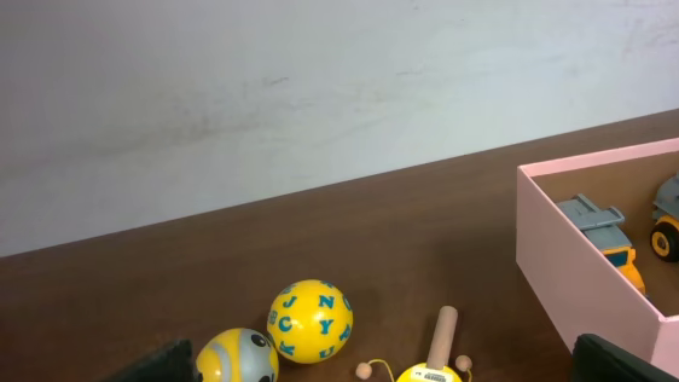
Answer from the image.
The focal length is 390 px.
From the camera's perspective, if the gripper moves sideways to knock the face ball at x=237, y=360 aside, is the gripper side closest to the face ball its left or right?
left
If I tell the robot to shift its gripper rightward in the camera frame, will that help it reach the face ball?
no
